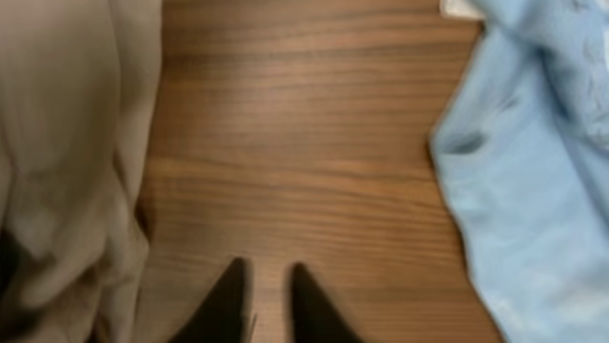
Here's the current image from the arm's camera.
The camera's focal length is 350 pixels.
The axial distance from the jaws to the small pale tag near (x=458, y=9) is 0.133 m.
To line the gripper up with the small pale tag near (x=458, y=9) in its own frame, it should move 0.104 m to the right and 0.061 m up.
